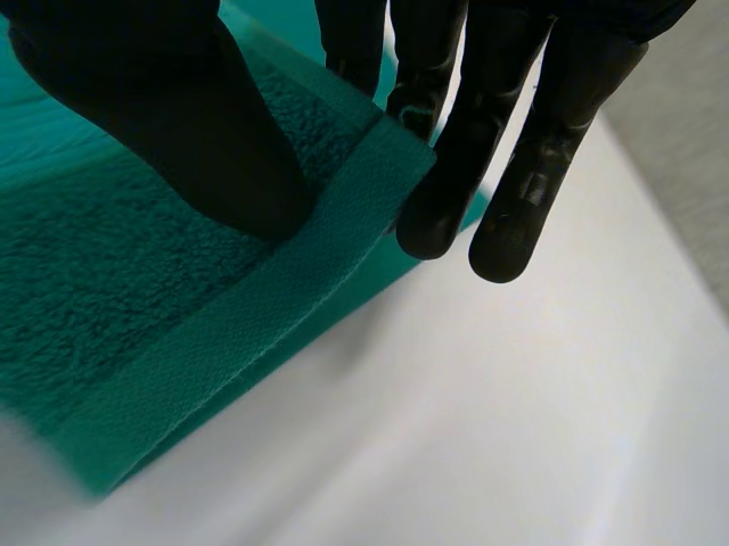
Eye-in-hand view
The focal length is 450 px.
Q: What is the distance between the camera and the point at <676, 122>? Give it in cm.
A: Around 51.7 centimeters.
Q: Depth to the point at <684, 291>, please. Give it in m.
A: Depth: 0.501 meters.
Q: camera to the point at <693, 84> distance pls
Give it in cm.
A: Its depth is about 49.5 centimeters.
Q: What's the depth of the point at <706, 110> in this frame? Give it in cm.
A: Its depth is about 49.6 centimeters.
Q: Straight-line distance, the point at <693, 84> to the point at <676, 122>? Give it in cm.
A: approx 4.1 centimeters
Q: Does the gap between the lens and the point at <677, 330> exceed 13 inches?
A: Yes.
